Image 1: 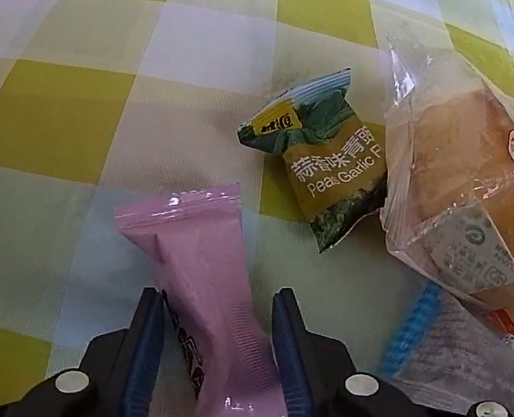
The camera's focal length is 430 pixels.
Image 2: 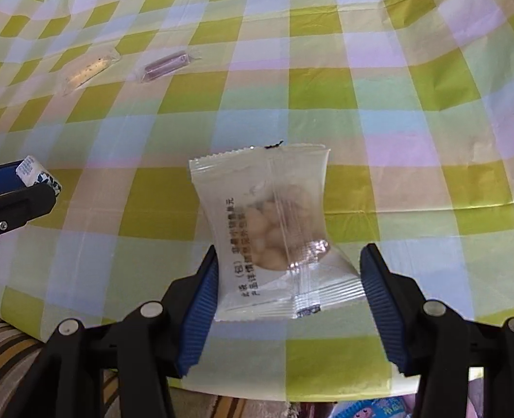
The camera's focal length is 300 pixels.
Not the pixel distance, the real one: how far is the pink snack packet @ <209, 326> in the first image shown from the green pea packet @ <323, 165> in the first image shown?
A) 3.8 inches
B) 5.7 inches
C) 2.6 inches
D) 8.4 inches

C

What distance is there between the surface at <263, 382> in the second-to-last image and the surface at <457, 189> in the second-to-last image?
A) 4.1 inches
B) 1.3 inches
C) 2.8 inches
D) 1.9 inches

C

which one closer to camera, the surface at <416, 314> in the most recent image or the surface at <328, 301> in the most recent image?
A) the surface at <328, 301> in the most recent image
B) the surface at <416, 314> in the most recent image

B

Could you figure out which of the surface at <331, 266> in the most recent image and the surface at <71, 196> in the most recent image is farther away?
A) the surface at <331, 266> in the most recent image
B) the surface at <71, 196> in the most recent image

B

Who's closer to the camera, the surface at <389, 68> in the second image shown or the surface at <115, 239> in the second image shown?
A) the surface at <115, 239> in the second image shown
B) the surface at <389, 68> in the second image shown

A

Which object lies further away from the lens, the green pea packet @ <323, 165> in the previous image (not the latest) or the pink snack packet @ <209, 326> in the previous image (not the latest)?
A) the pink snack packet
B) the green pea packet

B

